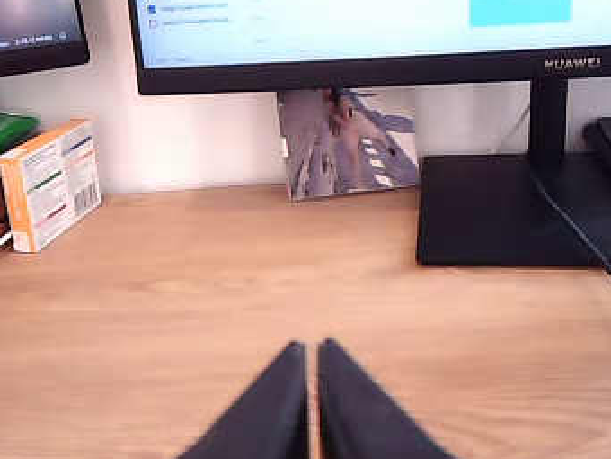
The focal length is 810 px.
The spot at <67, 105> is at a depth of 70 centimetres.
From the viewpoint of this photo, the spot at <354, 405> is 11 centimetres away.
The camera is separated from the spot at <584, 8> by 50 centimetres.
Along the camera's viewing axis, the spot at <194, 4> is 53 centimetres out.
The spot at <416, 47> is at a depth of 53 centimetres.
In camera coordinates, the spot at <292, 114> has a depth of 64 centimetres.
